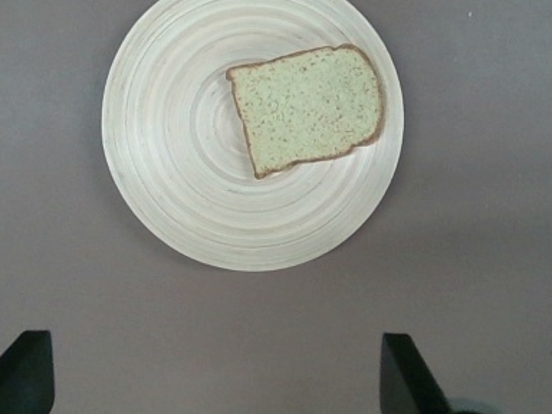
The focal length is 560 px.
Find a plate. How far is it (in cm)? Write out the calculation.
Location: (176, 148)
Endpoints: (102, 121), (403, 121)
Size in the image = 403 - 102 = 301 px
True size: about 30.4 cm
Depth = focal length * true size / size in the image = 560 * 30.4 / 301 = 56.6 cm
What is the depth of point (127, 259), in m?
0.60
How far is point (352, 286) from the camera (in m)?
0.61
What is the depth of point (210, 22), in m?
0.56
